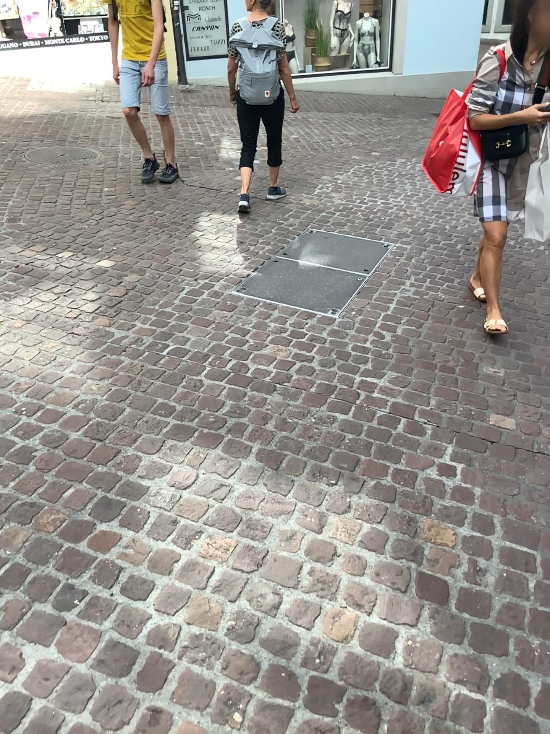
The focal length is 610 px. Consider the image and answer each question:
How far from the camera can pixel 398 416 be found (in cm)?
248

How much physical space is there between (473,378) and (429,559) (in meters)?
1.13

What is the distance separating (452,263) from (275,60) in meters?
1.92

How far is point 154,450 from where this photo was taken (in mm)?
2213

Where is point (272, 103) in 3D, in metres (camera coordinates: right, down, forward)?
(-0.01, -1.87, 4.45)

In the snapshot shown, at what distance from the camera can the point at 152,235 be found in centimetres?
411

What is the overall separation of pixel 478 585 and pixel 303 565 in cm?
51

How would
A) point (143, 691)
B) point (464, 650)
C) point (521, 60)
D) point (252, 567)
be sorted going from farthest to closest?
1. point (521, 60)
2. point (252, 567)
3. point (464, 650)
4. point (143, 691)

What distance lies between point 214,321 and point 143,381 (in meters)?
0.65

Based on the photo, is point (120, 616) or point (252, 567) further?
point (252, 567)

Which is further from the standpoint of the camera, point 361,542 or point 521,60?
point 521,60

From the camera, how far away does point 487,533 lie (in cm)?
193

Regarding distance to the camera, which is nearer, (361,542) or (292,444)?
(361,542)

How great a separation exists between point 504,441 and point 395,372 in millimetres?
591

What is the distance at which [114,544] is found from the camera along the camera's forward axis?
5.97ft

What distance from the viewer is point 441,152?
3.06 m

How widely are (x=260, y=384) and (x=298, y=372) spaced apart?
20 cm

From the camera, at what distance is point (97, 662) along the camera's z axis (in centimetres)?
151

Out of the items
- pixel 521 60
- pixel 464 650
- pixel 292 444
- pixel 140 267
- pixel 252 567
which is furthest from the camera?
pixel 140 267

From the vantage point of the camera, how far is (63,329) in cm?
296

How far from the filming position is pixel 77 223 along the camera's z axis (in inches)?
167

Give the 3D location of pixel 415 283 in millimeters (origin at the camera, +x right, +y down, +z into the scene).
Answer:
(851, -452, 3666)

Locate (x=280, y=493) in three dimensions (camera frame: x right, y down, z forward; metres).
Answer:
(0.02, 0.45, 2.06)
